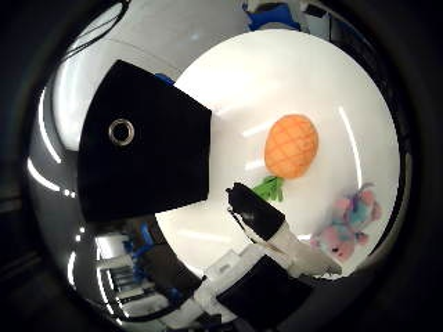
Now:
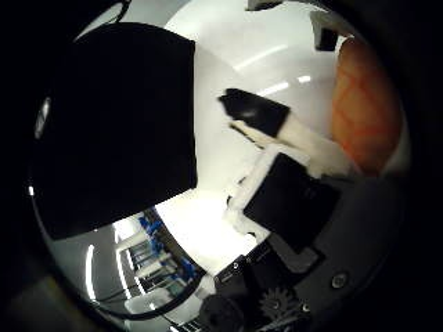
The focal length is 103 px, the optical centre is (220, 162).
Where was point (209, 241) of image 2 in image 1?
[212, 240]
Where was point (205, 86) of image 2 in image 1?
[217, 144]
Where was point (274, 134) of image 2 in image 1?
moved
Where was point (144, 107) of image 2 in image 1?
[190, 153]
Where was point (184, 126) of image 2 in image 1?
[205, 163]
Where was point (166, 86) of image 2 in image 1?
[199, 142]
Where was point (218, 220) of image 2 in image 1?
[220, 219]
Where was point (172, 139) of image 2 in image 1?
[199, 170]
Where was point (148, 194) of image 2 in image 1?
[185, 197]
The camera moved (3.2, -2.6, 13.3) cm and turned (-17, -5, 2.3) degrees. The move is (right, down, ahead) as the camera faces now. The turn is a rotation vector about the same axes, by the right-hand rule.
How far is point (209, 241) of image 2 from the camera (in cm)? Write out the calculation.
Match in image 1: (212, 240)
Lens distortion: too large to triangulate
Depth by eye ≈ 19.4 cm
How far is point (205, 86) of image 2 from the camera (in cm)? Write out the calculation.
Match in image 1: (217, 144)
Lens distortion: too large to triangulate
Depth by eye ≈ 12.2 cm
